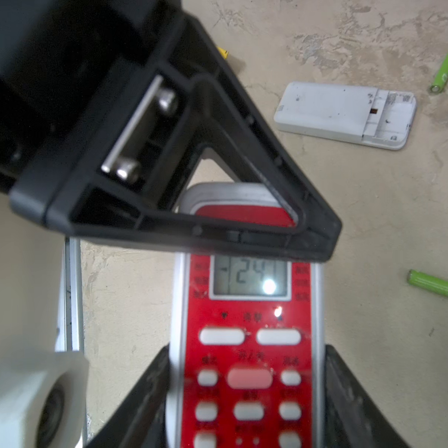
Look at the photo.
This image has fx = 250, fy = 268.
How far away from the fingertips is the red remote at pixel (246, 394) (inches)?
0.5 inches
